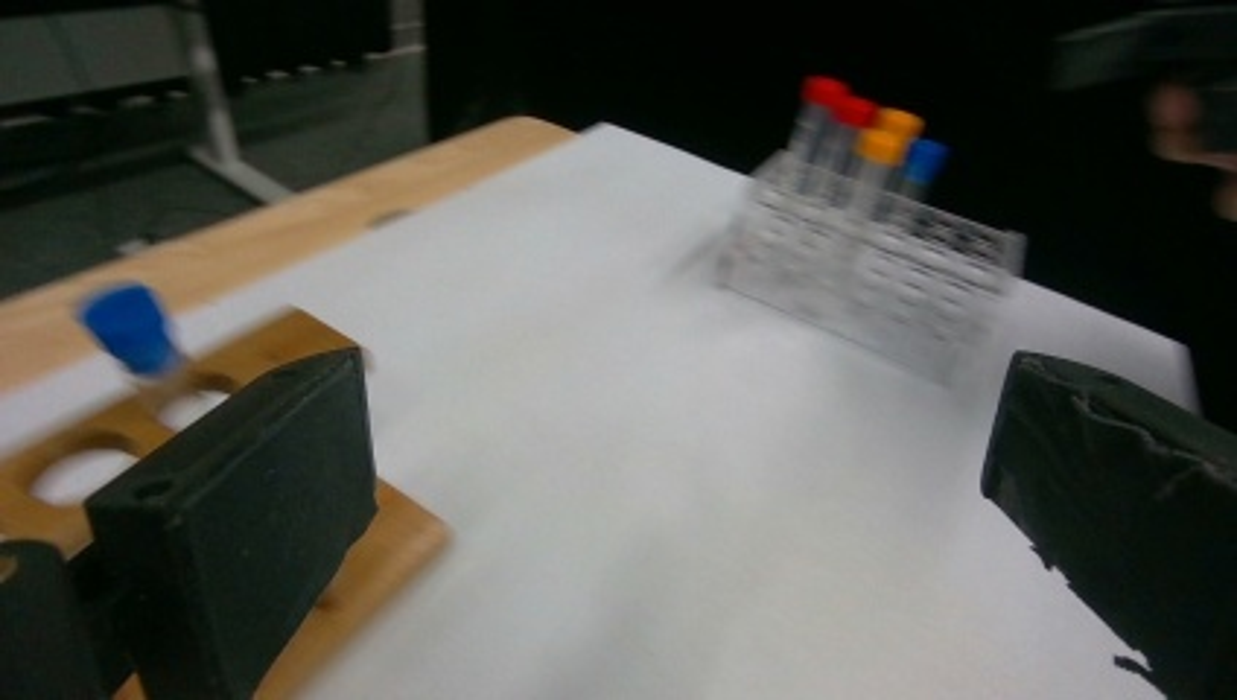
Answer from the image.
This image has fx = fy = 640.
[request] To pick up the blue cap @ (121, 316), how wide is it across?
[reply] 1.5 cm
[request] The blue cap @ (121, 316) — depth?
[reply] 14.8 cm
